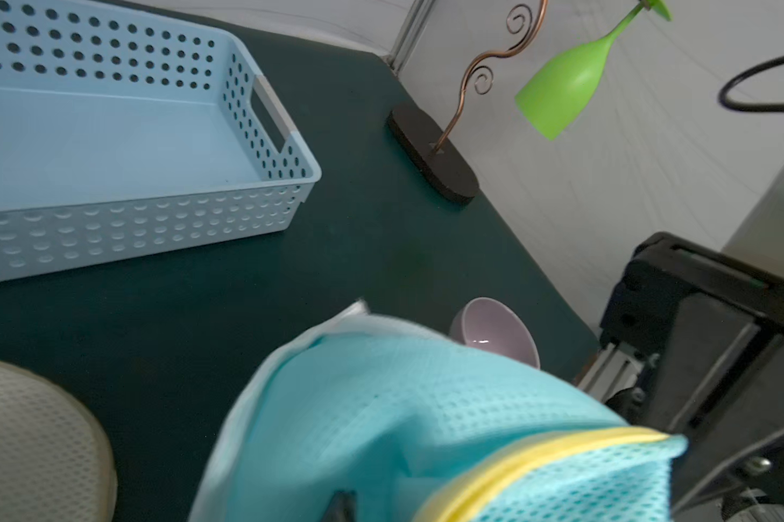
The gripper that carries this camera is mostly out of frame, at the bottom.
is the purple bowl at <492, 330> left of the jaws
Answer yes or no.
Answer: No
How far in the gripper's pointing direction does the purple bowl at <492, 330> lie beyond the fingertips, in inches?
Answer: That'd be 13.1 in.
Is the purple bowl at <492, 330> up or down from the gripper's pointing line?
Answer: Go down.
